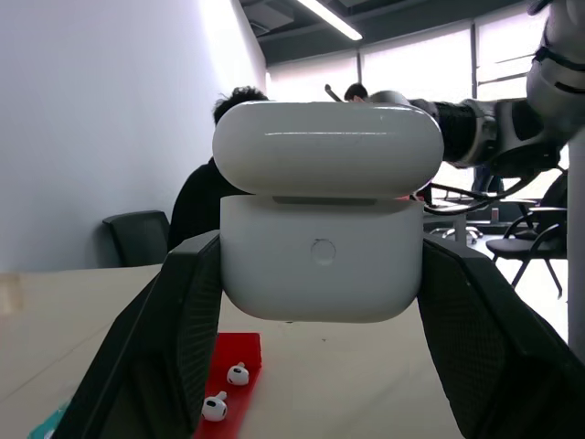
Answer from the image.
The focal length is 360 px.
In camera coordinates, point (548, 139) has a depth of 0.330 m.
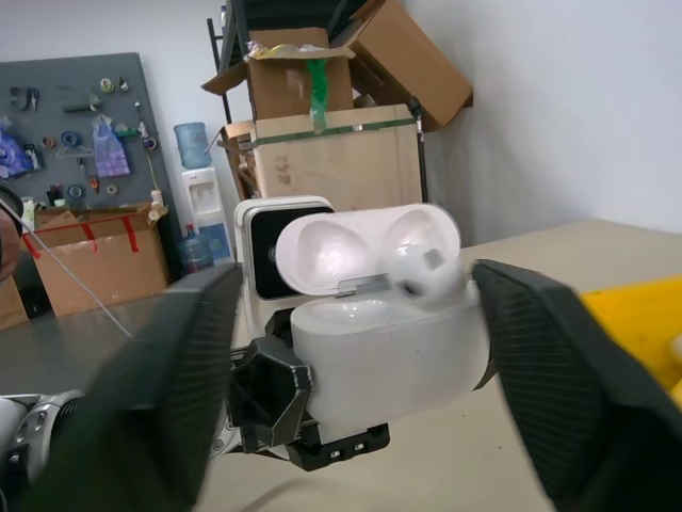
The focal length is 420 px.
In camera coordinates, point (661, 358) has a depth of 0.390 m.
